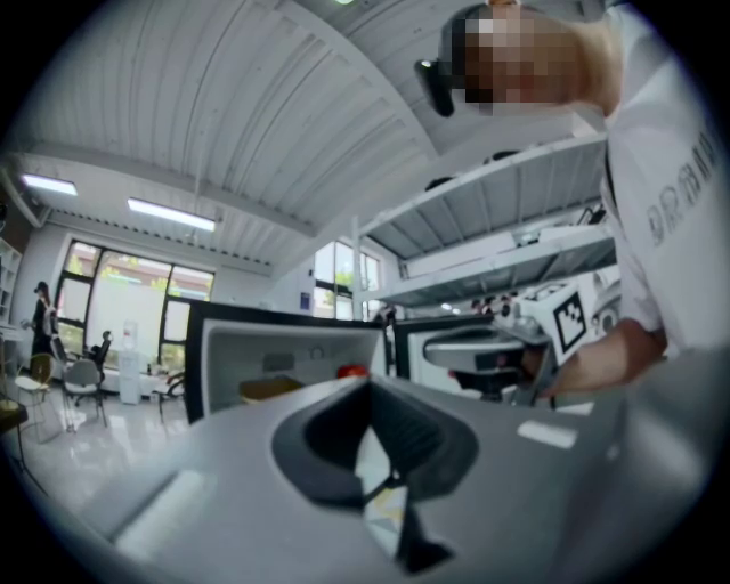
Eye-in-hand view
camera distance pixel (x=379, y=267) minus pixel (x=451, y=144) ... 4.74m.
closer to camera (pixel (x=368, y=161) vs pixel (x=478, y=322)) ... Pixel (x=478, y=322).
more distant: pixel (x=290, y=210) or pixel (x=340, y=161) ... Pixel (x=290, y=210).
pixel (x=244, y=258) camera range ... 3.34m.
